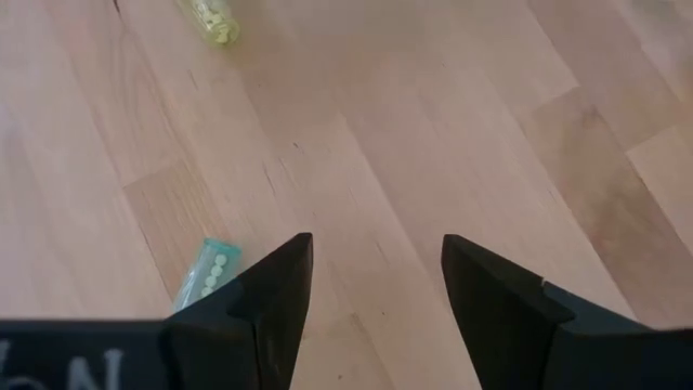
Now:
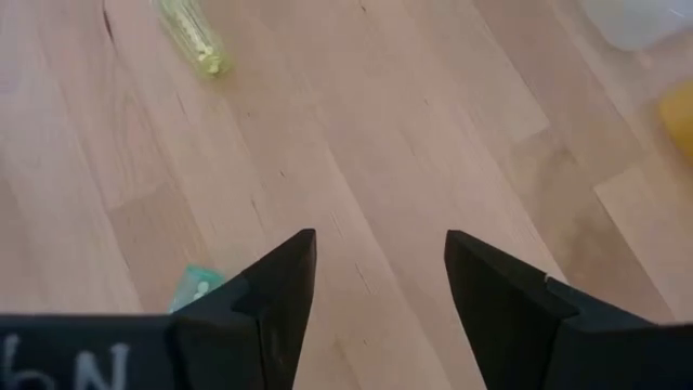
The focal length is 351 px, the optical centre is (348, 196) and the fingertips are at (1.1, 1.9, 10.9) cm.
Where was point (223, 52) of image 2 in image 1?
[230, 20]
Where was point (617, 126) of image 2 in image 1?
[654, 84]
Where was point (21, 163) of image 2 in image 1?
[37, 142]
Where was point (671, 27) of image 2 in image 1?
out of view
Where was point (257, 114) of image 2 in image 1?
[269, 83]
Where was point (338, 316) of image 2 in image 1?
[355, 290]
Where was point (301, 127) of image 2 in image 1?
[314, 95]
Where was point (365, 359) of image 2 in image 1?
[383, 331]
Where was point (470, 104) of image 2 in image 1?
[490, 66]
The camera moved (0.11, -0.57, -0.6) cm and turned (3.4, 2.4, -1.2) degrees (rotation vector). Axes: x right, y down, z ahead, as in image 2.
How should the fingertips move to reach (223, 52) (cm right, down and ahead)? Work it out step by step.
Same point in image 1: (230, 20)
Lens distortion: small, but the shift is too small to rely on once the turn is undone
Depth by eye ≈ 23.9 cm
Right of the camera ≈ -8.7 cm
Down from the camera ≈ -9.9 cm
From the fingertips = (right, down, depth) - fingertips = (-8.7, -9.9, 23.9) - (1.1, 1.9, 10.9) = (-9.8, -11.8, 13.0) cm
Between the fingers? no
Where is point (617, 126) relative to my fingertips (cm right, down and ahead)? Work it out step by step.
Same point in image 1: (654, 84)
Lens distortion: small
Without the rotation = (654, 84) rotated by (-3.4, -2.4, 1.2) degrees = (626, 116)
Disparity in y = 116 - 126 = -10 px
Pixels from centre = 116 - 196 = -80 px
Depth = (focal length * move down - pixels from centre * move ahead) / disparity = (351 * (-0.57) - (-80) * (-0.6)) / (-10) = (-200.07 - 48) / (-10) = -248.07 / (-10) = 24.8 cm
Right of the camera ≈ 19.3 cm
Down from the camera ≈ -5.0 cm
From the fingertips = (right, down, depth) - fingertips = (19.3, -5.0, 24.8) - (1.1, 1.9, 10.9) = (18.2, -6.9, 13.9) cm
Between the fingers? no
